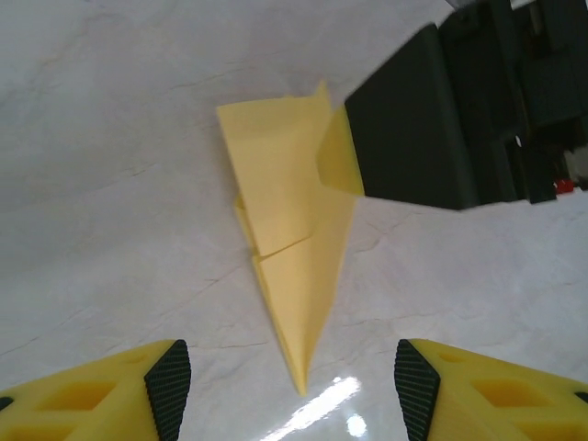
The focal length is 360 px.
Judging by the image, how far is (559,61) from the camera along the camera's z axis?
10.1 centimetres

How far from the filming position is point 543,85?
103 millimetres

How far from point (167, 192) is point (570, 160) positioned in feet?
0.645

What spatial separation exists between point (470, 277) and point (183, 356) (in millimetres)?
291

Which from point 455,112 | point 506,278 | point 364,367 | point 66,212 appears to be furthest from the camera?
point 506,278

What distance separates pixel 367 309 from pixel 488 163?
17.5cm

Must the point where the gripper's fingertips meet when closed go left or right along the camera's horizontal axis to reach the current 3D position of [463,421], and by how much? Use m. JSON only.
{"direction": "right", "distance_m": 0.028}

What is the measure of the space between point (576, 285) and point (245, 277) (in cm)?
36.0

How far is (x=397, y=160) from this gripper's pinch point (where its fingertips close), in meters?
0.072

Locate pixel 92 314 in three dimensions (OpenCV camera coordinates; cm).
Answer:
(-10.6, 5.0, 19.3)

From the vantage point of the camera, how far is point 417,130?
0.116m

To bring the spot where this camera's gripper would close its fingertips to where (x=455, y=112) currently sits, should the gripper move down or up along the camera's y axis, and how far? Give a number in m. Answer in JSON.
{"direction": "up", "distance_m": 0.069}

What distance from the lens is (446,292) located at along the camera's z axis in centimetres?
29.9

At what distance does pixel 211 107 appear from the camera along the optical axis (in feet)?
0.796

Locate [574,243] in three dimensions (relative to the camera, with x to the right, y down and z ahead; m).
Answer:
(0.309, 0.024, 0.386)

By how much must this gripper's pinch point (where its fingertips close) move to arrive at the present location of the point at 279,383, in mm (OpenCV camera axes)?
(-6, 67, 135)

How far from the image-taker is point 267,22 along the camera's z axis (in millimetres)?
274

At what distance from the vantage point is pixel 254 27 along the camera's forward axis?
26.8 centimetres

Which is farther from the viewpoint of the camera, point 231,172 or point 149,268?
point 231,172

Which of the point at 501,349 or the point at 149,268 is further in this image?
the point at 501,349

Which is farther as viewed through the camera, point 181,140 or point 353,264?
point 353,264

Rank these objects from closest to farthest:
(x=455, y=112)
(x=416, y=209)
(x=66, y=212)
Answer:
(x=455, y=112), (x=66, y=212), (x=416, y=209)

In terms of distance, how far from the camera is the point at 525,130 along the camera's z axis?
0.106m

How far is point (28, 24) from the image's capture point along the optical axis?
0.206m

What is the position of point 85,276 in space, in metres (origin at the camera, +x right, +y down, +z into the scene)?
(-0.110, 0.030, 0.195)

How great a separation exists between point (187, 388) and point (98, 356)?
127mm

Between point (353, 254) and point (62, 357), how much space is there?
190 millimetres
